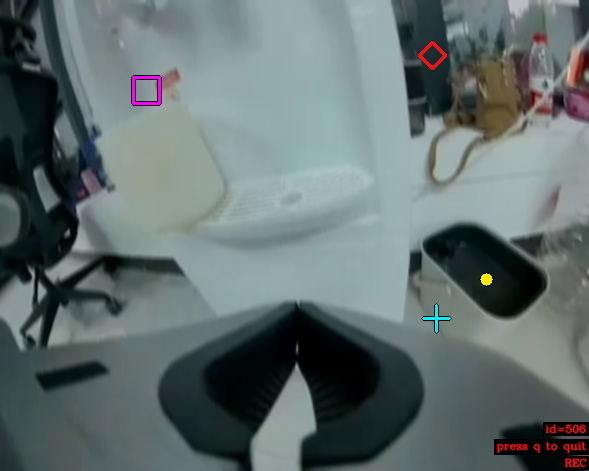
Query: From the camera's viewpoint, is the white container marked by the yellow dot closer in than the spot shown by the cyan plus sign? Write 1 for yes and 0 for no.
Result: 1
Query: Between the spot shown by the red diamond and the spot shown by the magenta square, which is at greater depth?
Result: The spot shown by the red diamond
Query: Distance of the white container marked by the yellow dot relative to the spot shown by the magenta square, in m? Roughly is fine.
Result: 0.65 m
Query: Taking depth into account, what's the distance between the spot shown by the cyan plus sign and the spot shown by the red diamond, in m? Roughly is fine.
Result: 0.67 m
